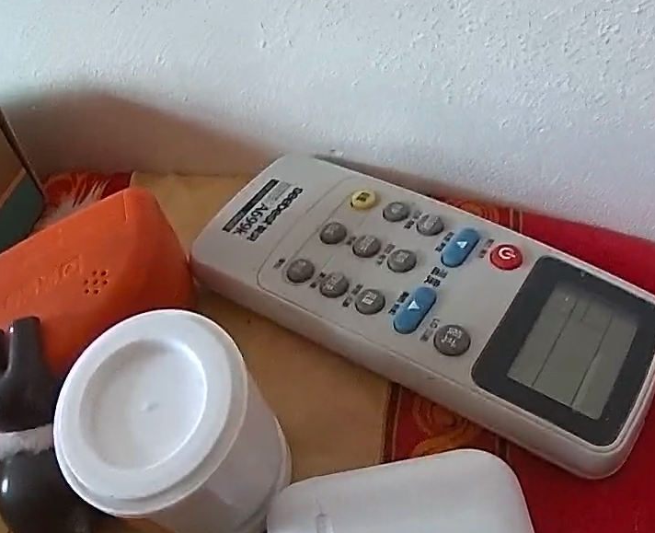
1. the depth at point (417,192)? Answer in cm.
18.9
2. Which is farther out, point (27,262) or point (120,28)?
point (120,28)
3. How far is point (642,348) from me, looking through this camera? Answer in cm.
12.7
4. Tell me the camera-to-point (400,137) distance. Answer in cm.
17.6
